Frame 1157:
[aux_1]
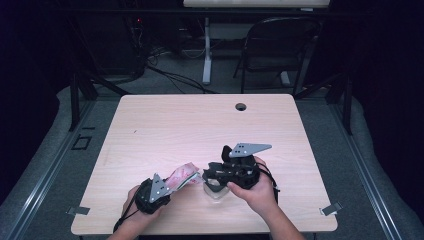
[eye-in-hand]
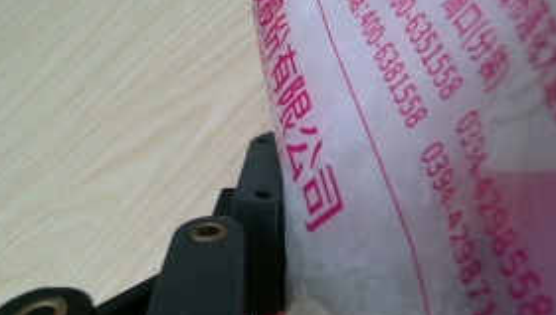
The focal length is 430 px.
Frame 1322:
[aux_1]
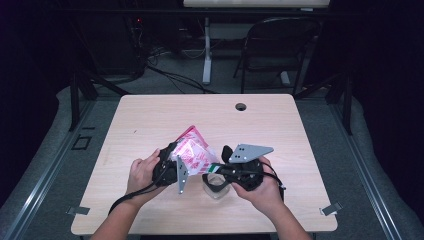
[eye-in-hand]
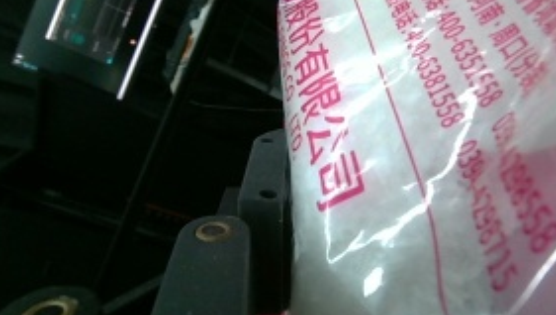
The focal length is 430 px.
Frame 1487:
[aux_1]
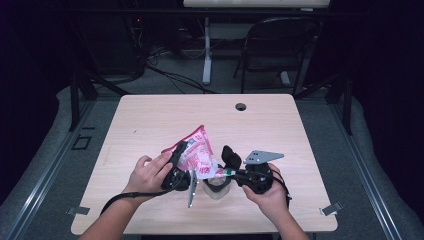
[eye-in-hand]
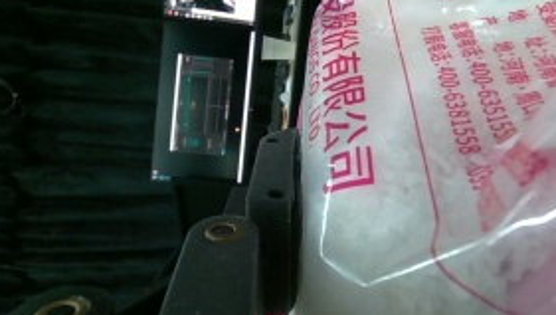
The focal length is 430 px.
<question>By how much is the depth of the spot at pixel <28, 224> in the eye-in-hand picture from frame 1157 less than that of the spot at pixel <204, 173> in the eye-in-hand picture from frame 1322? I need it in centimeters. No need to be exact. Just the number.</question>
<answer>164</answer>
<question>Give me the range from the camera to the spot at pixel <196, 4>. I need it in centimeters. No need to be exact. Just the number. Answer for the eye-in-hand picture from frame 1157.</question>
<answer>25</answer>
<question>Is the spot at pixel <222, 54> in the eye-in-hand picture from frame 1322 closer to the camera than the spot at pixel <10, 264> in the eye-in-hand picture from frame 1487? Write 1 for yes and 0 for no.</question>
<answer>1</answer>
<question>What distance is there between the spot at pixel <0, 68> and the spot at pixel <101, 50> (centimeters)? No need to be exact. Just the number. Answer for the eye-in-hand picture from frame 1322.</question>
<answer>64</answer>
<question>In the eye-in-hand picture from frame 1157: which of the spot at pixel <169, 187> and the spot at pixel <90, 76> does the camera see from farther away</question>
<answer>spot at pixel <90, 76></answer>
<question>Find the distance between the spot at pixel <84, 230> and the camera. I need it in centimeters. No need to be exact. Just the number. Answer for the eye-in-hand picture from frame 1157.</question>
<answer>19</answer>
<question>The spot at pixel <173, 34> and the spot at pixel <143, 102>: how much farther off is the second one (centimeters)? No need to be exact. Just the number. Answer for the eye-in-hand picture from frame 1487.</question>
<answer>42</answer>
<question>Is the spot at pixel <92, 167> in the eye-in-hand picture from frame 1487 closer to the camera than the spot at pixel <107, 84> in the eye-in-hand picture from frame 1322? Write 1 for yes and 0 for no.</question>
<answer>0</answer>
